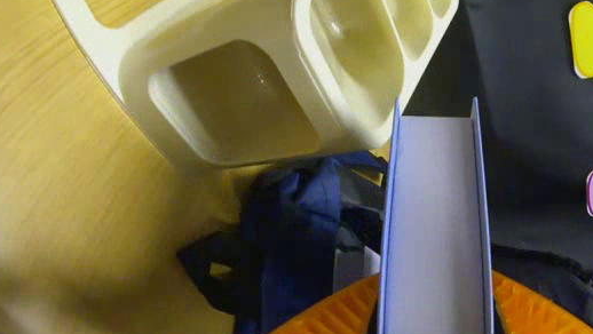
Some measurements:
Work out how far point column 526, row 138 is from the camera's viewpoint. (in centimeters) 54.1 cm
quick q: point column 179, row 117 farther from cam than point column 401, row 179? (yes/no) Yes
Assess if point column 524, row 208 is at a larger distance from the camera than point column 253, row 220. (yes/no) Yes
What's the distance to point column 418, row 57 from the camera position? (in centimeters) 21.0 cm
